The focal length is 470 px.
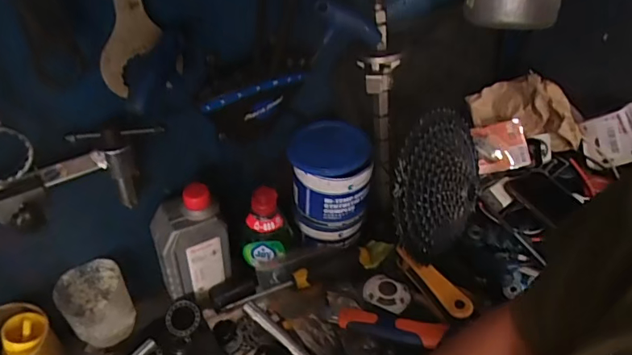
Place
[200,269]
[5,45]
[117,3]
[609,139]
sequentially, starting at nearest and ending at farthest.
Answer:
[5,45], [117,3], [200,269], [609,139]

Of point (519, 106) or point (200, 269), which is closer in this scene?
point (200, 269)

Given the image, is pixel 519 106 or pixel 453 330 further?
pixel 519 106

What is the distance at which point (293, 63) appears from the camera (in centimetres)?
51.8

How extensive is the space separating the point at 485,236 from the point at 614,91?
0.44 meters

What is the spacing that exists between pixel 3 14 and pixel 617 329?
450mm

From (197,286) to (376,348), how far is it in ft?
0.77

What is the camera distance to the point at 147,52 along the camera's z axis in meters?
0.45

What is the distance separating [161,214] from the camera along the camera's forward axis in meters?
0.55

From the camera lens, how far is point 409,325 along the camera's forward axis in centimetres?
56.3

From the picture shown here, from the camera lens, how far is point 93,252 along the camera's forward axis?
55.6 cm

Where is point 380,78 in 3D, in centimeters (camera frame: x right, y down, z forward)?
(7.4, -11.5, 55.1)

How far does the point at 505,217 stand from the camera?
69.2 cm

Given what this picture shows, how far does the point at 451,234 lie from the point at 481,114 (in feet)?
0.81

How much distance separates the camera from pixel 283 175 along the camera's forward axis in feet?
2.23

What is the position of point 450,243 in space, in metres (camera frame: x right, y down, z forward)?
(0.181, 0.088, 0.640)

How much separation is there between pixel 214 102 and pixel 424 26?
12.97 inches

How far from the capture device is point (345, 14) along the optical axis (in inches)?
20.39

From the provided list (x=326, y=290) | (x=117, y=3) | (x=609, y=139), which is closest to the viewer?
(x=117, y=3)

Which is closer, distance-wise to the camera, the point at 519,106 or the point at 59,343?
the point at 59,343

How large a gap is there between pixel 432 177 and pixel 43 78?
0.41 meters

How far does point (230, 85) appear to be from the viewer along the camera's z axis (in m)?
0.49

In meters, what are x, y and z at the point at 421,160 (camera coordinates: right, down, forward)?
(0.123, -0.019, 0.554)
